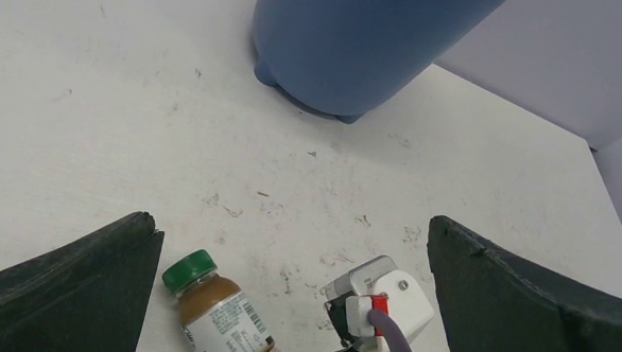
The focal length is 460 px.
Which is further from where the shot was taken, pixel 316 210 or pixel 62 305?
pixel 316 210

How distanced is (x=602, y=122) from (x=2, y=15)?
3.248ft

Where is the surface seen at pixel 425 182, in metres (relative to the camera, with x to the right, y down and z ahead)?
(0.150, 0.009, 0.606)

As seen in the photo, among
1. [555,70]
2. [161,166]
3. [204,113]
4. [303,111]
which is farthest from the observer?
[555,70]

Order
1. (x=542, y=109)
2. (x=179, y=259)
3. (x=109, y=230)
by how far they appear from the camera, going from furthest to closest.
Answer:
(x=542, y=109) → (x=179, y=259) → (x=109, y=230)

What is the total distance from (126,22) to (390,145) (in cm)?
34.9

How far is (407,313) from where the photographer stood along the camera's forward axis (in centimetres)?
24.9

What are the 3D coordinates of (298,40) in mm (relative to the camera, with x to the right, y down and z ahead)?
(-13, -140, 475)

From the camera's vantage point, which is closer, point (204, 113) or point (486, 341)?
point (486, 341)

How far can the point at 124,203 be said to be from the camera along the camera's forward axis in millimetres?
388

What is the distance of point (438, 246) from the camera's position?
13.7cm

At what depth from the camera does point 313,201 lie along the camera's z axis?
49.5 centimetres

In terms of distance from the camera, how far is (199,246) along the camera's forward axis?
40.3cm

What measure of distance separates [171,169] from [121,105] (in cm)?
7.9

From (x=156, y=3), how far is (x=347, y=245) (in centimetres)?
34.9

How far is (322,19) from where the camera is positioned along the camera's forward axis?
0.444m

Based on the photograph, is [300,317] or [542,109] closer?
[300,317]

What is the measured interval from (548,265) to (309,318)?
1.351ft

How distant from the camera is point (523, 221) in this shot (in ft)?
2.230

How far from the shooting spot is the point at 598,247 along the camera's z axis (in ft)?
2.462

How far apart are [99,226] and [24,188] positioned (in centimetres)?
6.3

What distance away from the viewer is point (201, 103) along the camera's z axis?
0.483 metres

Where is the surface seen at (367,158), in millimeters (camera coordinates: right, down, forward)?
(71, -22, 573)
